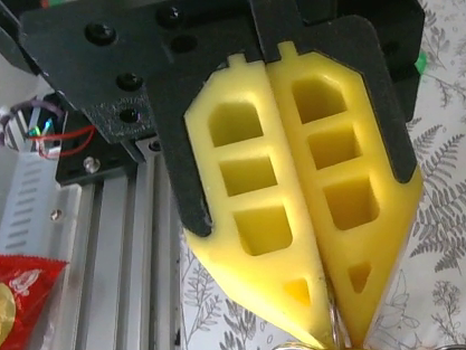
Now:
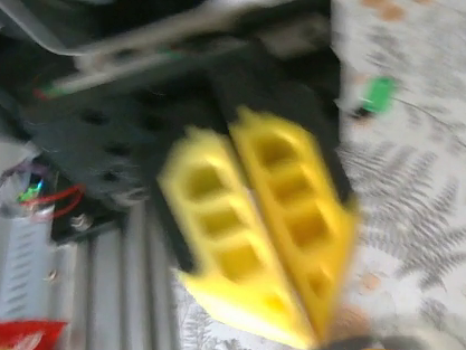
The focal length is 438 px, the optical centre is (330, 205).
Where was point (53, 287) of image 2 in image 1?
[55, 227]
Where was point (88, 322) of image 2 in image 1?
[88, 266]
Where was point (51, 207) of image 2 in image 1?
[59, 146]
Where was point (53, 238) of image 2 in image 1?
[58, 178]
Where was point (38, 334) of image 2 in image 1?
[36, 272]
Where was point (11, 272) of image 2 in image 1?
[14, 207]
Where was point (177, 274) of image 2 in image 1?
[183, 229]
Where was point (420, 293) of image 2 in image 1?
[434, 274]
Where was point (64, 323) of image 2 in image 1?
[63, 264]
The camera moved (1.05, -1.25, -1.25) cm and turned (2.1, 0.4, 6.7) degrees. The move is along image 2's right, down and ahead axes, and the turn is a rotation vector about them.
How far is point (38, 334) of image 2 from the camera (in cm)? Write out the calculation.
Match in image 1: (36, 272)
Lens distortion: too large to triangulate
Depth ~ 31.6 cm
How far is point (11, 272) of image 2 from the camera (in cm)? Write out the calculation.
Match in image 1: (14, 207)
Lens distortion: too large to triangulate
Depth ~ 38.3 cm
